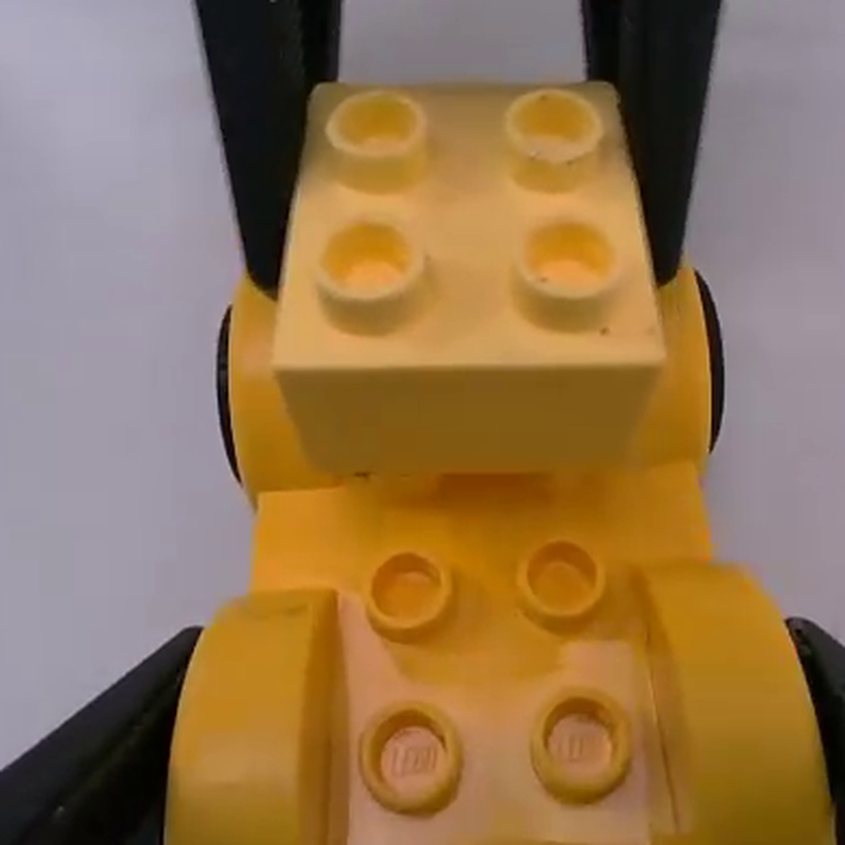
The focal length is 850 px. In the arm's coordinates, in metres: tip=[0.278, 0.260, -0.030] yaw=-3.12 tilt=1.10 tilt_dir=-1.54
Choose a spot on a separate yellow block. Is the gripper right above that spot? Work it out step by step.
Separate yellow block: at (471, 315)
Spot straight below the gripper: (496, 673)
Error right in the picture ~ -0.001 m
Error up in the picture ~ 0.015 m
Picture right, in the arm's axes = (cos(yaw), sin(yaw)) = (cos(-3.12), sin(-3.12)) = (-1.000, -0.022)
Picture up, in the arm's axes = (-sin(yaw), cos(yaw)) = (0.022, -1.000)
Move = error right * picture right + error up * picture up = -0.001 * (-1.000, -0.022) + 0.015 * (0.022, -1.000) = (0.001, -0.015) m
Target = tip + move = (0.278, 0.260) + (0.001, -0.015) = (0.279, 0.245) m
Length of the move = sqrt(0.001**2 + (-0.015)**2) = 0.015 m
Lined up (within 0.02 m)? 0.015 < 0.02, so yes
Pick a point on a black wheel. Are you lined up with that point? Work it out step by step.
Black wheel: at (220, 354)
Spot straight below the gripper: (496, 673)
Error right in the picture ~ -0.031 m
Error up in the picture ~ 0.031 m
Picture right, in the arm's axes = (cos(yaw), sin(yaw)) = (cos(-3.12), sin(-3.12)) = (-1.000, -0.022)
Picture up, in the arm's axes = (-sin(yaw), cos(yaw)) = (0.022, -1.000)
Move = error right * picture right + error up * picture up = -0.031 * (-1.000, -0.022) + 0.031 * (0.022, -1.000) = (0.032, -0.030) m
Target = tip + move = (0.278, 0.260) + (0.032, -0.030) = (0.310, 0.230) m
Length of the move = sqrt(0.032**2 + (-0.030)**2) = 0.044 m
Lined up (within 0.02 m)? 0.044 >= 0.02, so no
